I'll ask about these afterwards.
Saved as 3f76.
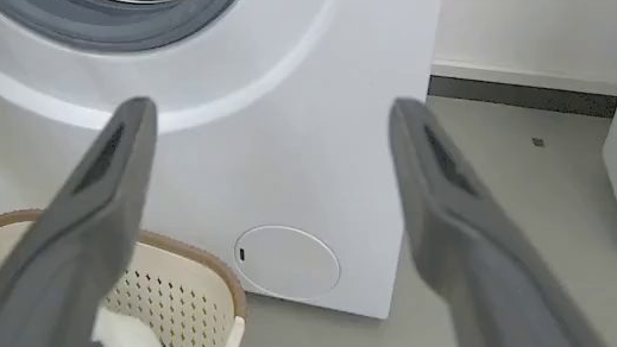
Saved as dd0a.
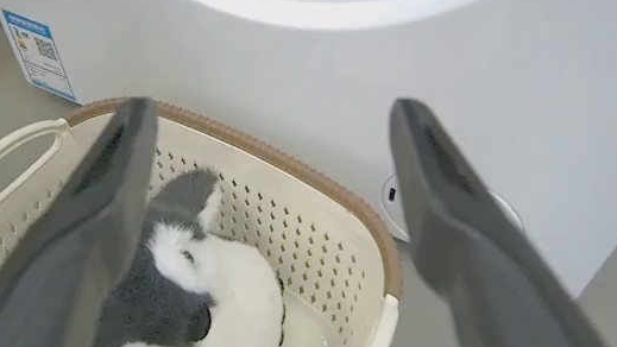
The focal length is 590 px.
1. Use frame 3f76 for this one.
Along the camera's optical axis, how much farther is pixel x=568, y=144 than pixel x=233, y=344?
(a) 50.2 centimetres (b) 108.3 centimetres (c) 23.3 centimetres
a
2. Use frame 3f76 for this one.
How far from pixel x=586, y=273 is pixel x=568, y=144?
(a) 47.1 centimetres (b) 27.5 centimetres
b
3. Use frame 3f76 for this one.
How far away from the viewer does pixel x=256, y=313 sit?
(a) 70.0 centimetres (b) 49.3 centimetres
a
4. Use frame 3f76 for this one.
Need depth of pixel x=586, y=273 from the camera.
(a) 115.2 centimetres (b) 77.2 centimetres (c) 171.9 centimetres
b
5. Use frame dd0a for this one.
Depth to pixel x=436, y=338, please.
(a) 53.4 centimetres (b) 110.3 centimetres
a
